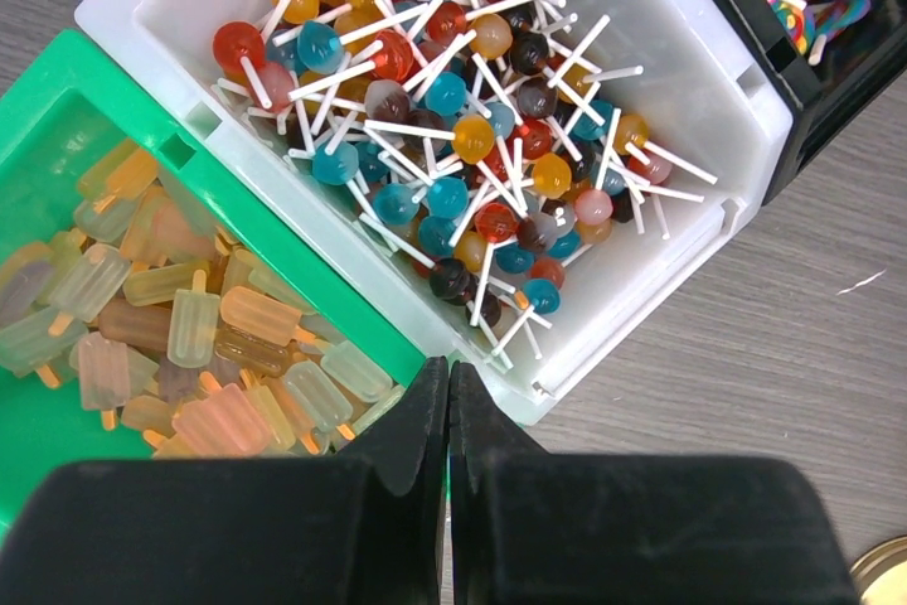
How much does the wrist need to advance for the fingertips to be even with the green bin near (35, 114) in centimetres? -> I'd say 3 cm.
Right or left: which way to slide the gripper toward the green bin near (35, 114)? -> Left!
